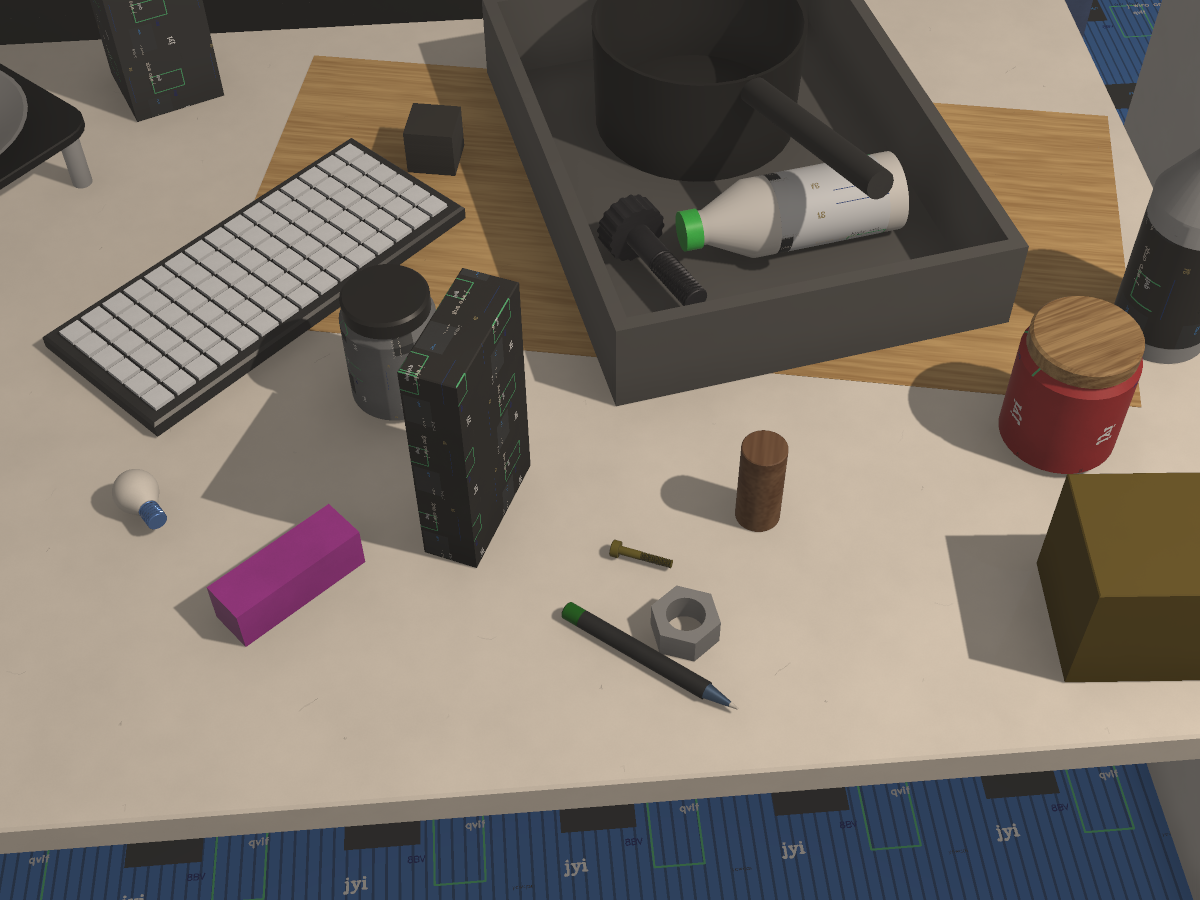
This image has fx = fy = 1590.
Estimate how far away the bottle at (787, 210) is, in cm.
118.9
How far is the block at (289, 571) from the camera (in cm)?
97.2
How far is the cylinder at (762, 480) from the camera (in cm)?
102.5
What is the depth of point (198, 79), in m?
1.320
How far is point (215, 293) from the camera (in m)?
1.165
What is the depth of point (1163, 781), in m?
1.597
